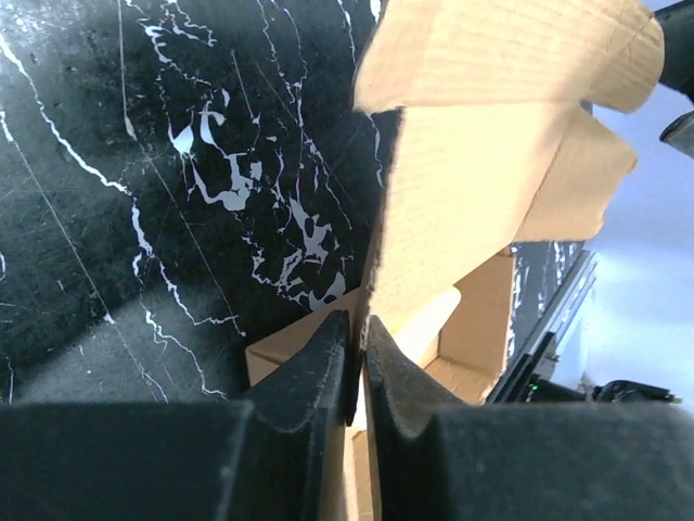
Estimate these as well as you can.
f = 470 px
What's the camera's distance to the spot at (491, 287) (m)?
0.301 metres

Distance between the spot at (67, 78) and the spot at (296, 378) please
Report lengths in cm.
11.3 centimetres

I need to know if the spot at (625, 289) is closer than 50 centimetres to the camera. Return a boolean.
False

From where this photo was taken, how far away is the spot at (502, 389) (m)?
0.518 metres

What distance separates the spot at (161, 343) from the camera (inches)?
6.9 inches

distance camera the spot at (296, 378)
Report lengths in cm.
9.1 centimetres

